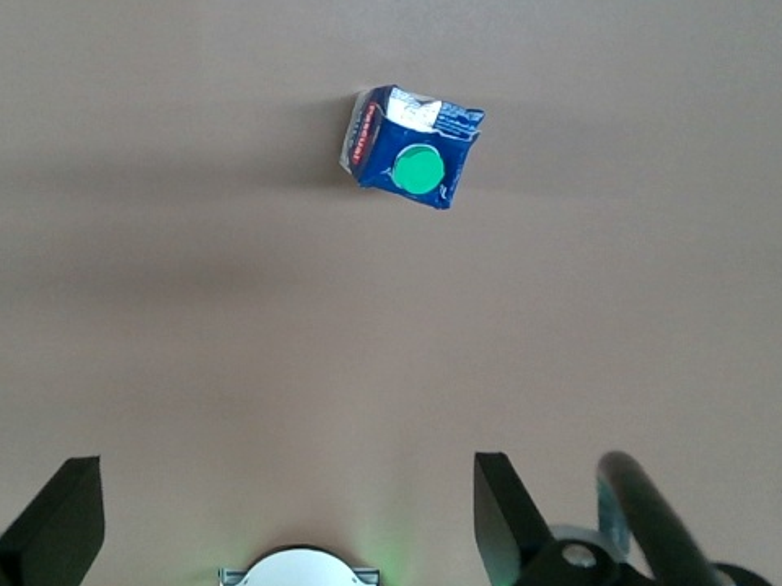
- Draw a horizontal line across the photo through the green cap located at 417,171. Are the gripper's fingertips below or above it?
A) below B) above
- A
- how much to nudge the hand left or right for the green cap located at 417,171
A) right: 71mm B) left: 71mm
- A
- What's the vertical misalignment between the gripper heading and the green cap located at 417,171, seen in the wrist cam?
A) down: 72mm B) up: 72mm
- B
